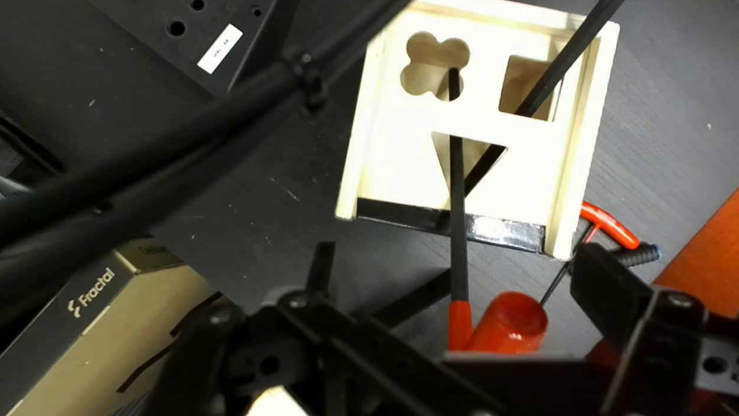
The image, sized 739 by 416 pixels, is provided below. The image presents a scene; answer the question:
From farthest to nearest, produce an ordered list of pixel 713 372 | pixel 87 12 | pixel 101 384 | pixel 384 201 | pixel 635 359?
pixel 101 384
pixel 87 12
pixel 384 201
pixel 713 372
pixel 635 359

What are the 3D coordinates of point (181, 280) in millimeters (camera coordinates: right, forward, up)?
(-261, 607, -101)

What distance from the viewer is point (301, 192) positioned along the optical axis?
0.391 metres

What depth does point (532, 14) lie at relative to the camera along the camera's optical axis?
0.799 feet

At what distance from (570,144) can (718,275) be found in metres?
1.216

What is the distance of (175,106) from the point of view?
38.4 centimetres

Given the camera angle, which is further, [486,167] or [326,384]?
[486,167]

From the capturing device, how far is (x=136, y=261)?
489 mm

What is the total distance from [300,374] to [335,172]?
285 millimetres

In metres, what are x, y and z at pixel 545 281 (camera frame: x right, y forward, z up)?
(0.160, 0.394, -0.067)

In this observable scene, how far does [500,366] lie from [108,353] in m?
0.652

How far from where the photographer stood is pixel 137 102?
1.260 ft

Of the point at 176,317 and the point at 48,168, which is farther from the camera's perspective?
the point at 176,317

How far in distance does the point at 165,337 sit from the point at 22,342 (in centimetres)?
30.5

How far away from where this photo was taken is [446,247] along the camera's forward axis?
1.293 ft

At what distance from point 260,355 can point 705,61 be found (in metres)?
0.454

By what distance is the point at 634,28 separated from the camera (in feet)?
1.246

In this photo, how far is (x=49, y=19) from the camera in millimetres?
378

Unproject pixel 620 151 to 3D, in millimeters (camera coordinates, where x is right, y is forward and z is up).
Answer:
(223, 387, 51)

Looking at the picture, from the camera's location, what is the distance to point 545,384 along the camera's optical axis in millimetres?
88

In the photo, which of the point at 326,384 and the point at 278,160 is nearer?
the point at 326,384

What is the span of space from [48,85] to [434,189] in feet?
1.165

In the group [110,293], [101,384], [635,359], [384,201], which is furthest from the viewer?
[101,384]
